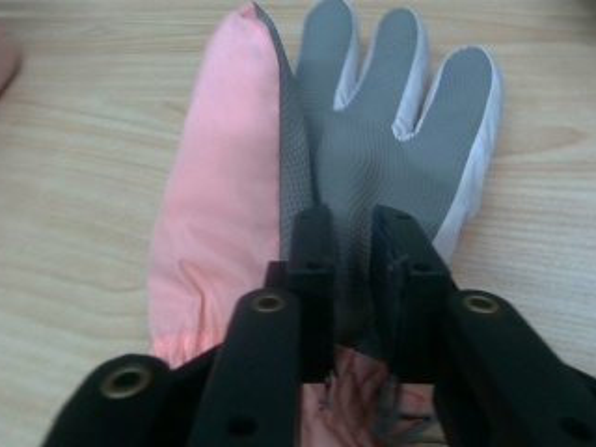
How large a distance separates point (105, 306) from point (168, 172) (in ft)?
0.213

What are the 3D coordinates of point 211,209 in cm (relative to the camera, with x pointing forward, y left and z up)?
(12.7, 2.7, 0.4)

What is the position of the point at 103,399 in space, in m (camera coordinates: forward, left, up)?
(0.054, 0.026, -0.023)

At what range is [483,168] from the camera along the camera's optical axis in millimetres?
123

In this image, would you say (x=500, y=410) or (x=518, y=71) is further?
(x=518, y=71)

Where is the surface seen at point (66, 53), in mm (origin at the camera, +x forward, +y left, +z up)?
(255, 144, 106)

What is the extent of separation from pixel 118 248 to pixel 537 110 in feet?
0.605

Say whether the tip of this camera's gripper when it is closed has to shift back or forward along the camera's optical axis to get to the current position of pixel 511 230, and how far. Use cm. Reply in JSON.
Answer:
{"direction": "forward", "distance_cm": 2.9}

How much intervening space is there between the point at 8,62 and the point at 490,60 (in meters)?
0.269

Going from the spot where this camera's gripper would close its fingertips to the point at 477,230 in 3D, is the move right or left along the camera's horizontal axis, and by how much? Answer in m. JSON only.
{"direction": "right", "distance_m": 0.053}

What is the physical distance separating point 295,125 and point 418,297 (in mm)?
74

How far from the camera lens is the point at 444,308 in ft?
0.237

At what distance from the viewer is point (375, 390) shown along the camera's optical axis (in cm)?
9.1

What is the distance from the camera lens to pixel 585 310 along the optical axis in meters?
0.124

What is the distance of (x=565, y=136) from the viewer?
0.153m

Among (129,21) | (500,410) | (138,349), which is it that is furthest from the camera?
(129,21)

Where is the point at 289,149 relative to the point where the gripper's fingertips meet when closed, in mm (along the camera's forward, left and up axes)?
(11, 15, 29)

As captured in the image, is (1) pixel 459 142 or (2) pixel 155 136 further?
(2) pixel 155 136

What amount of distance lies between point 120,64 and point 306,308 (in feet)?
0.726

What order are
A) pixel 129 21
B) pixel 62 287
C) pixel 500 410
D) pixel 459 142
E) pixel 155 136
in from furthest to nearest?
pixel 129 21 > pixel 155 136 > pixel 62 287 > pixel 459 142 > pixel 500 410

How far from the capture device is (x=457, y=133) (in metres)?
0.126

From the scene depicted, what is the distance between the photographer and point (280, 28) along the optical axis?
0.222 metres

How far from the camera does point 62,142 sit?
0.712ft

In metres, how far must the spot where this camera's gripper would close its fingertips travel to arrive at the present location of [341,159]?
0.029

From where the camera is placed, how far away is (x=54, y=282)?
175mm

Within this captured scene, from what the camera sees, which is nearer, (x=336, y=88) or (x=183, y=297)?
(x=183, y=297)

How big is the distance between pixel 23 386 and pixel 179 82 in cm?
15.7
